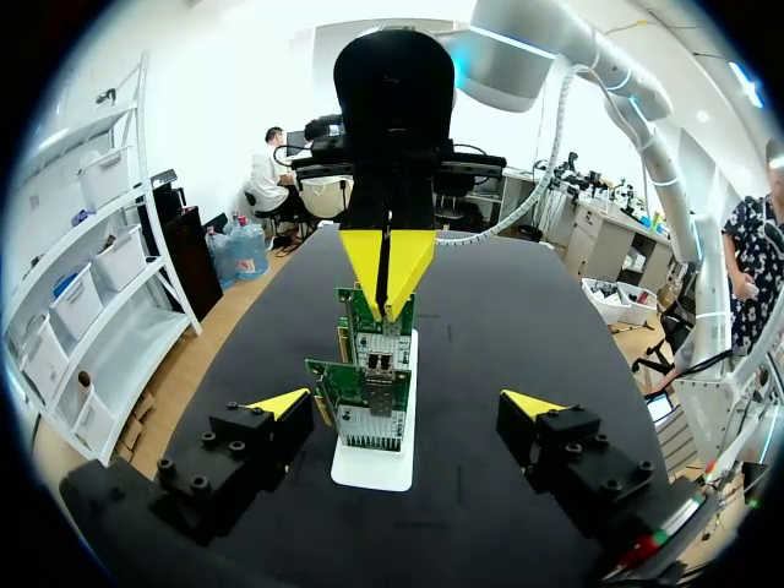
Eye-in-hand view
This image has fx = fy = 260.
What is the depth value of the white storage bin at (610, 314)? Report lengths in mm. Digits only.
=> 1468
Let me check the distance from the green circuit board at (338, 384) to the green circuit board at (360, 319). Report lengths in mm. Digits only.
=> 77
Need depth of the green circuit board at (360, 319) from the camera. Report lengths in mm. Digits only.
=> 222
